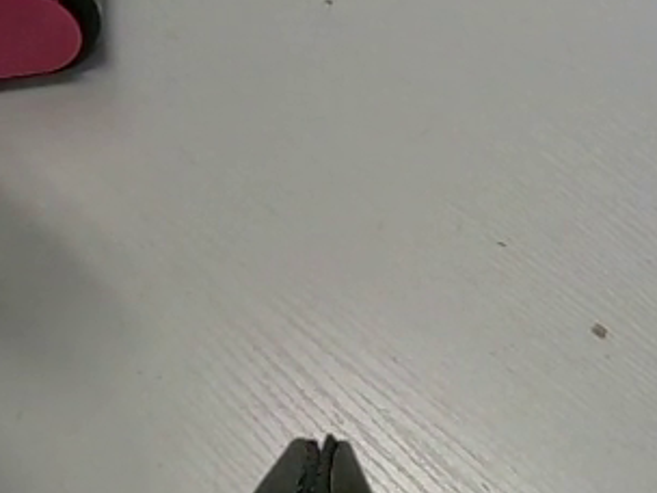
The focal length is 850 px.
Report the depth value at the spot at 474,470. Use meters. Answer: 0.316 meters.
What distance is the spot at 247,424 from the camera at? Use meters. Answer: 0.330 meters.
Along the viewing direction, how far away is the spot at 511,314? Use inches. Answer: 13.6 inches.
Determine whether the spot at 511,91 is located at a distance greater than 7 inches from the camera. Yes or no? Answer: Yes.
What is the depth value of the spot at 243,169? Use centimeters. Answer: 38.8 centimeters.
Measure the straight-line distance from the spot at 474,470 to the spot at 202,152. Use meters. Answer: 0.187 meters.
